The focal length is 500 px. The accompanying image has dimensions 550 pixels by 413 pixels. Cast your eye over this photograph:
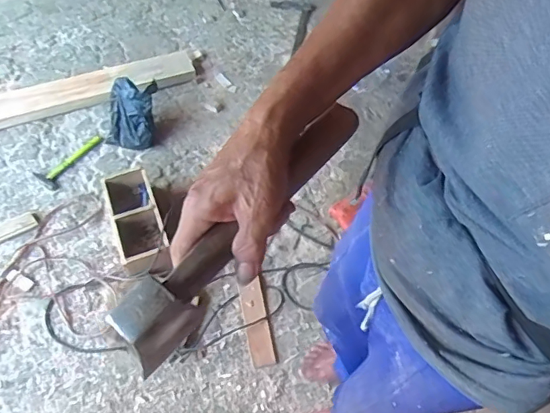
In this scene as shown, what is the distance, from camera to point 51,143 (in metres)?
1.57

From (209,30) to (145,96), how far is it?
1.911 ft

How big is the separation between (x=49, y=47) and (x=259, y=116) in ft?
5.68

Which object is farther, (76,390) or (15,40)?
(15,40)

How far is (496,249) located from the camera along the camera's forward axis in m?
0.34

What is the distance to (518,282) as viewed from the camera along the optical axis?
13.57 inches

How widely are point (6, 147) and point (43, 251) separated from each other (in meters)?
0.42

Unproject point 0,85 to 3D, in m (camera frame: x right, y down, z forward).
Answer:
(-0.941, -0.413, 1.701)

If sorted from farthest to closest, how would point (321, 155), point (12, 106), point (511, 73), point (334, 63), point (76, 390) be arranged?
point (12, 106) → point (76, 390) → point (321, 155) → point (334, 63) → point (511, 73)

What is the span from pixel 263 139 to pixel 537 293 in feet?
0.73

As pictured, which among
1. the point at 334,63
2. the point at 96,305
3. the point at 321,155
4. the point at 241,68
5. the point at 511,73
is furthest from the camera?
the point at 241,68

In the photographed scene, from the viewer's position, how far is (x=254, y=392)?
3.895 ft

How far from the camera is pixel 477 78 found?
0.965 feet

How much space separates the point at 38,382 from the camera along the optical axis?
3.860ft

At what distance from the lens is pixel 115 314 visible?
1.175ft

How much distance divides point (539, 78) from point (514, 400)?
0.945 ft

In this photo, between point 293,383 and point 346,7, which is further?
point 293,383

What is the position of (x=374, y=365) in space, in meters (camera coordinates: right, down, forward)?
(0.127, 0.203, 0.635)

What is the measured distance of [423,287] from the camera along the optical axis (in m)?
0.41

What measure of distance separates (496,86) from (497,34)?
2.7 centimetres

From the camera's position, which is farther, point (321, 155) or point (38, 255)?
point (38, 255)

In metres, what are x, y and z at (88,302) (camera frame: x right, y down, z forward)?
(-0.488, 0.251, 1.296)

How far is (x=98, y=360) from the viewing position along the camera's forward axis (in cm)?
120.9
